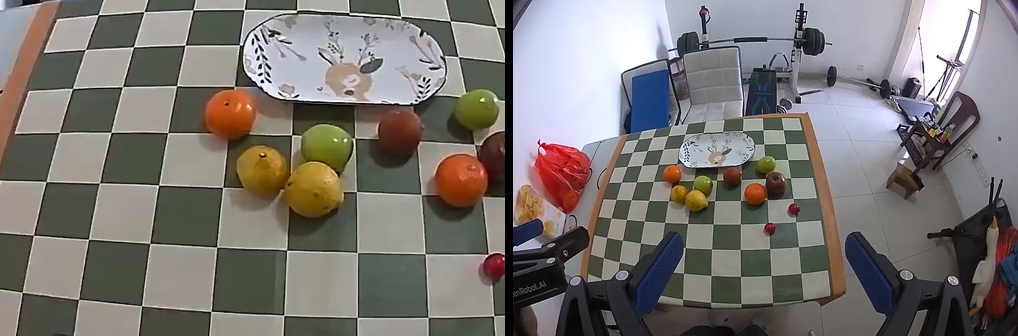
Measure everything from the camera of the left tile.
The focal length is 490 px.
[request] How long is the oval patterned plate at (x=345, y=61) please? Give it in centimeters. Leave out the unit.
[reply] 27.8
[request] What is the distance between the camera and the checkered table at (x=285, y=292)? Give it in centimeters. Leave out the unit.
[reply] 52.3
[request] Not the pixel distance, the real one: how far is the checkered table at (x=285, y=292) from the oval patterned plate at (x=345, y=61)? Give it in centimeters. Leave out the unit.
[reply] 32.3
